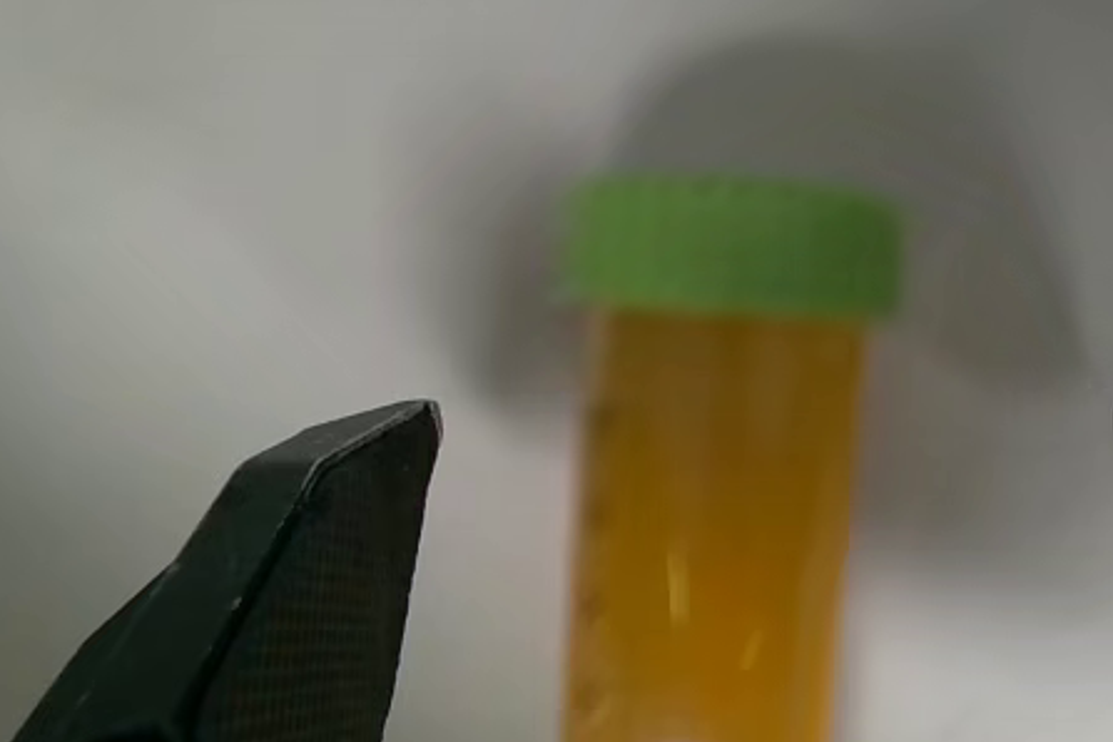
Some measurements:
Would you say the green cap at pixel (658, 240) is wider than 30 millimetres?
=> no
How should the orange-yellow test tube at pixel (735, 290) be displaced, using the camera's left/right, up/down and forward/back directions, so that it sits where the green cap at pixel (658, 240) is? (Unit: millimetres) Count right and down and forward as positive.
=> [-7, -5, 1]
